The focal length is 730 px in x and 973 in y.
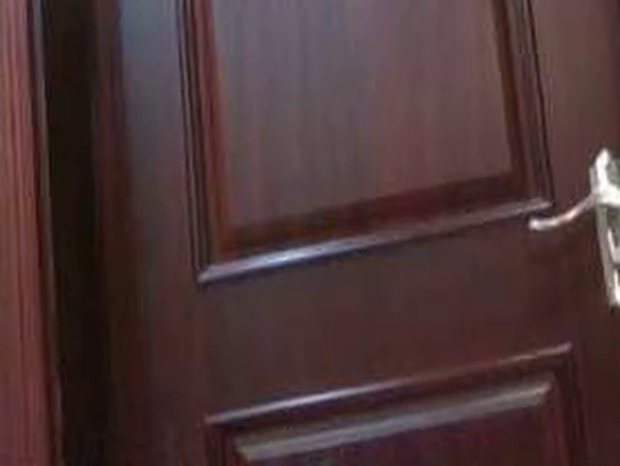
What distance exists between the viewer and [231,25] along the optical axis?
977mm

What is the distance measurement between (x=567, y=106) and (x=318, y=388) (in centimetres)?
39.4

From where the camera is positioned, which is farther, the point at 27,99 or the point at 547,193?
the point at 27,99

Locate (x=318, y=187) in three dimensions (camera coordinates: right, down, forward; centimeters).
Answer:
(1.4, -4.2, 91.9)

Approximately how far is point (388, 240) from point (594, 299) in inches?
9.94

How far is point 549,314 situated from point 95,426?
0.539m

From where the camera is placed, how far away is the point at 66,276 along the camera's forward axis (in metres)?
0.914

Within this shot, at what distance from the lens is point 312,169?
0.924 metres

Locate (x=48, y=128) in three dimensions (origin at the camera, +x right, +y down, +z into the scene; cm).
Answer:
(-29.1, -8.9, 92.5)

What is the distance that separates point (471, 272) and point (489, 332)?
0.191 feet

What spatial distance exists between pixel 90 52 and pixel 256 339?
0.353 m

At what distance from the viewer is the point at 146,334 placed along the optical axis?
0.952m

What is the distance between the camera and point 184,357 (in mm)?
937

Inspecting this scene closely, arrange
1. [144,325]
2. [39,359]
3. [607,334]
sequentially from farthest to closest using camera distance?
[144,325], [39,359], [607,334]

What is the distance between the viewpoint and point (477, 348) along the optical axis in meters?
0.842

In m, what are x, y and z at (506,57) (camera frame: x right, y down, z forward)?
(0.242, -0.163, 0.873)

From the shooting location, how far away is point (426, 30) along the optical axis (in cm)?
90.7

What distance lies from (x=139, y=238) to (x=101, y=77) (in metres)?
0.169

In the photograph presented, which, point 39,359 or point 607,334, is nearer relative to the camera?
point 607,334

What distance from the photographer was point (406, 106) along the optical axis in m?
0.901

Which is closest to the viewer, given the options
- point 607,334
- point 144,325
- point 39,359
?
point 607,334

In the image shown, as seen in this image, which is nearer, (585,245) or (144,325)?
(585,245)

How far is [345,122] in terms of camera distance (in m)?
0.920
